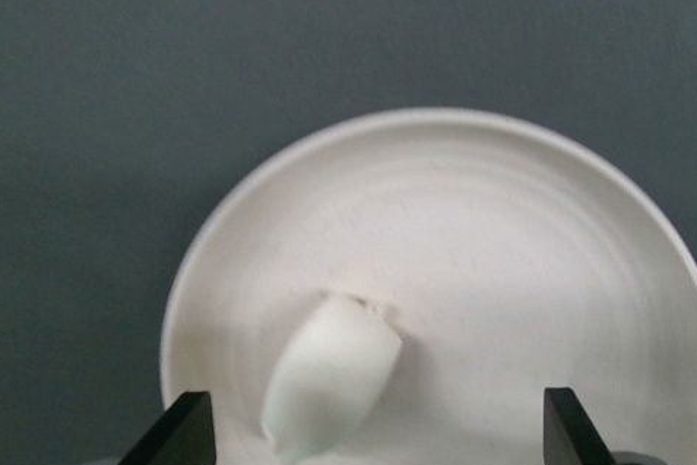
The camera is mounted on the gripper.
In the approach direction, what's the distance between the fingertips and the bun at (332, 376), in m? 0.059 m
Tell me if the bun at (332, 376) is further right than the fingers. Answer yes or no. No
